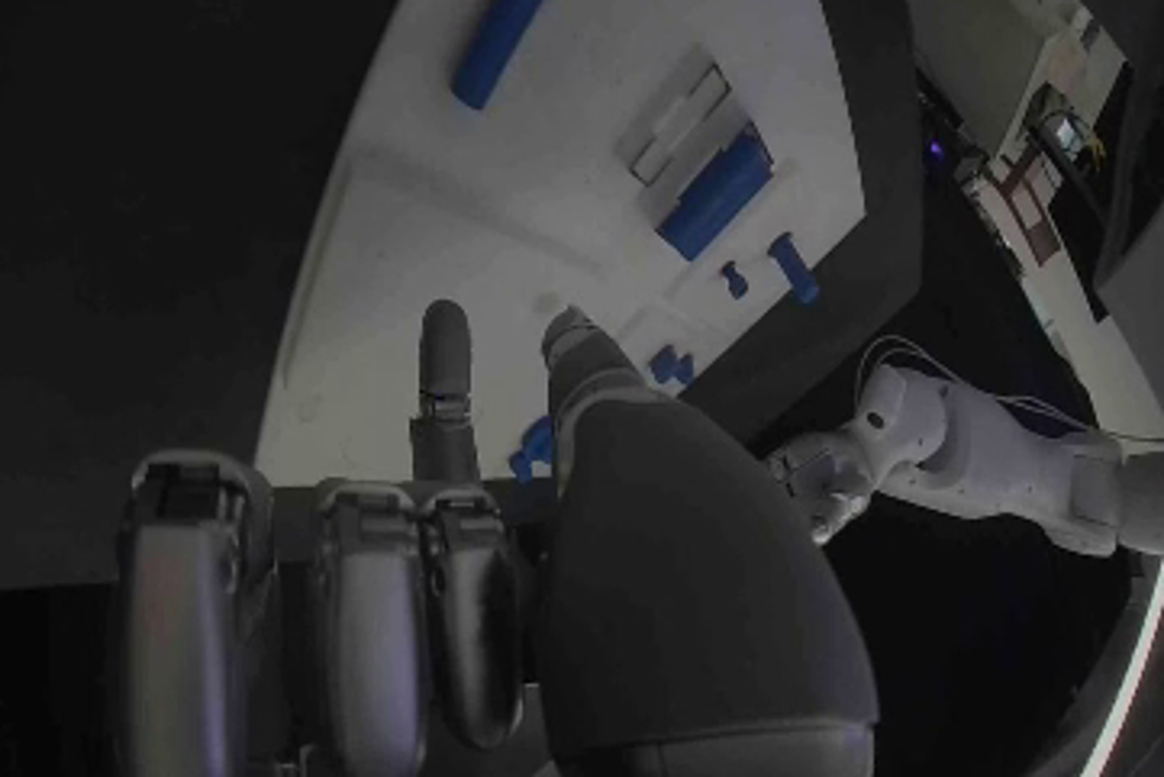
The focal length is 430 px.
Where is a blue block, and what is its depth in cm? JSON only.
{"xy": [720, 188], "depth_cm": 18.5}
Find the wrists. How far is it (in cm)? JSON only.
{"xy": [878, 423], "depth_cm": 37.4}
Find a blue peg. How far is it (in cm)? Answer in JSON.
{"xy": [507, 20], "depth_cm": 11.5}
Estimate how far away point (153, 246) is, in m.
0.132
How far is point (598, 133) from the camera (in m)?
0.174
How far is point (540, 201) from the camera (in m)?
0.193
